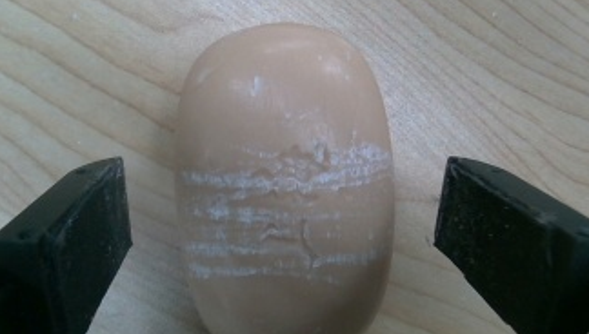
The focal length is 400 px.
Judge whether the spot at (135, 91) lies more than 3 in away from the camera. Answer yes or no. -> Yes.
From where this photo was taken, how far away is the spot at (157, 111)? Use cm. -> Around 11.5 cm.
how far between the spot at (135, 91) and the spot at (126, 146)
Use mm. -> Around 17 mm.
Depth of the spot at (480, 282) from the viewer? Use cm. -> Around 8.7 cm.
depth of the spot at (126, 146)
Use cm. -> Around 11.5 cm.
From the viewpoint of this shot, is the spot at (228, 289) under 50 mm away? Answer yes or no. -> No.
